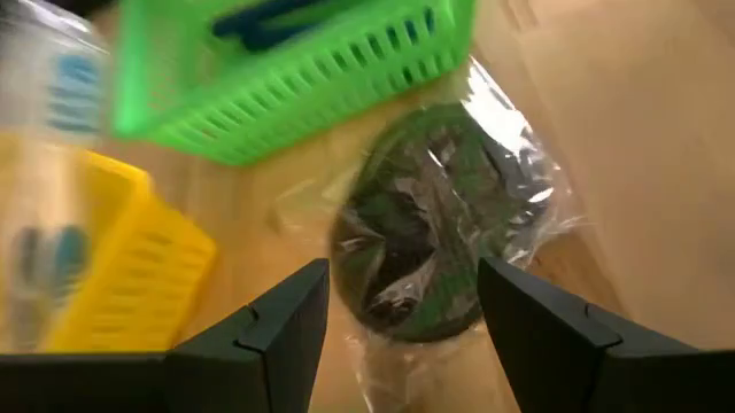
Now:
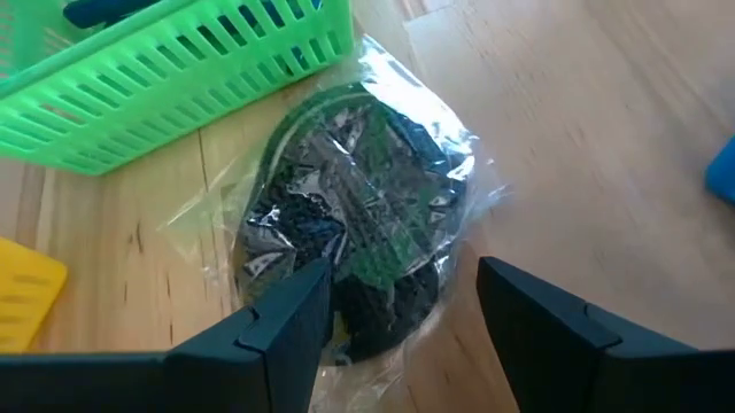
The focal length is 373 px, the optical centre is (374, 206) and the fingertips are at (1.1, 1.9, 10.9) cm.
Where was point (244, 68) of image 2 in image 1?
[372, 79]
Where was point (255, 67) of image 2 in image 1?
[381, 78]
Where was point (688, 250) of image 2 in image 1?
out of view
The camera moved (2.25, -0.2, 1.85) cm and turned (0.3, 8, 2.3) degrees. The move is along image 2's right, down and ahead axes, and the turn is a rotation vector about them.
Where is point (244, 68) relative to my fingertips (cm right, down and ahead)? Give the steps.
Same point in image 1: (372, 79)
Lens distortion: small
With the camera's turn undone = (372, 79) rotated by (-0.3, -8, -2.3) degrees = (314, 81)
Disparity in x = 314 - 244 = 70 px
Pixels from centre = 314 - 374 = -60 px
Depth = (focal length * move right - pixels from centre * move ahead) / disparity = (373 * 2.25 - (-60) * 1.85) / 70 = (839.25 - (-111)) / 70 = 950.25 / 70 = 13.6 cm
Right of the camera = (x - centre x) * depth / focal length = (244 - 374) * 13.6 / 373 = -4.7 cm
Down from the camera = (y - centre y) * depth / focal length = (68 - 206) * 13.6 / 373 = -5.0 cm
From the fingertips = (right, down, depth) - fingertips = (-4.7, -5.0, 13.6) - (1.1, 1.9, 10.9) = (-5.8, -6.9, 2.7) cm
If I closed now, would that point be between the fingertips? no
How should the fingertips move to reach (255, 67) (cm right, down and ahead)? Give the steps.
Same point in image 1: (381, 78)
Lens distortion: small
With the camera's turn undone = (381, 78) rotated by (-0.3, -8, -2.3) degrees = (324, 80)
Disparity in x = 324 - 255 = 69 px
Pixels from centre = 324 - 374 = -50 px
Depth = (focal length * move right - pixels from centre * move ahead) / disparity = (373 * 2.25 - (-50) * 1.85) / 69 = (839.25 - (-92.5)) / 69 = 931.75 / 69 = 13.5 cm
Right of the camera = (x - centre x) * depth / focal length = (255 - 374) * 13.5 / 373 = -4.3 cm
Down from the camera = (y - centre y) * depth / focal length = (67 - 206) * 13.5 / 373 = -5.0 cm
From the fingertips = (right, down, depth) - fingertips = (-4.3, -5.0, 13.5) - (1.1, 1.9, 10.9) = (-5.4, -6.9, 2.6) cm
If I closed now, would that point be between the fingertips? no
